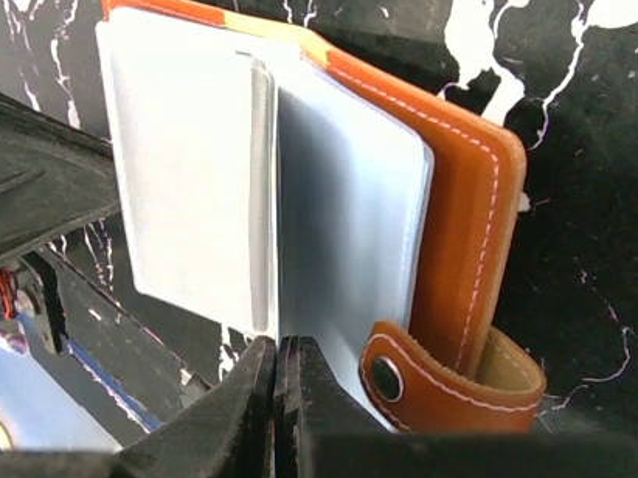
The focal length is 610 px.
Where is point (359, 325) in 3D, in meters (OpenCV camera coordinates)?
(0.009, 0.019, 0.133)

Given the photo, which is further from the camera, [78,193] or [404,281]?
[78,193]

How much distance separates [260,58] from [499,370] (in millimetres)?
89

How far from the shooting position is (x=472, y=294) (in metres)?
0.11

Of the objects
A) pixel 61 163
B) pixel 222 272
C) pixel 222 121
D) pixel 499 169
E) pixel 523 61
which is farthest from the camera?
pixel 61 163

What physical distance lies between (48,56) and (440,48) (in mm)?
178

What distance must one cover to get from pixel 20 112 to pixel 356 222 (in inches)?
5.12

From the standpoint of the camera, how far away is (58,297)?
0.35m

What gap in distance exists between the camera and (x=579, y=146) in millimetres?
119

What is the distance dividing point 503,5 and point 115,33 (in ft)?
0.33

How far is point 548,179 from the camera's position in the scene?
4.97 inches

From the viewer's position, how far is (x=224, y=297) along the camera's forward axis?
0.17 metres

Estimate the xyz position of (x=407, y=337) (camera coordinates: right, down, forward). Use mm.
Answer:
(16, 18, 113)

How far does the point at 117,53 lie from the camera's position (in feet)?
0.53

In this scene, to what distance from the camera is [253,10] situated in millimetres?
163

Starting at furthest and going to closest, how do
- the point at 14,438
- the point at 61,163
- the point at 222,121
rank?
1. the point at 14,438
2. the point at 61,163
3. the point at 222,121

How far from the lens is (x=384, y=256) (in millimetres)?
120

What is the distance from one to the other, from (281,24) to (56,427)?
1.393 ft

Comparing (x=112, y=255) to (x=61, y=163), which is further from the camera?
(x=112, y=255)

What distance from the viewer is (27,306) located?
0.36 meters

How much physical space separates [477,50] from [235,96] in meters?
0.06

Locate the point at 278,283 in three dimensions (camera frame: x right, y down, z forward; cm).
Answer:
(-1.1, 1.2, 16.6)

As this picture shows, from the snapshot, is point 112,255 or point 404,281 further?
point 112,255
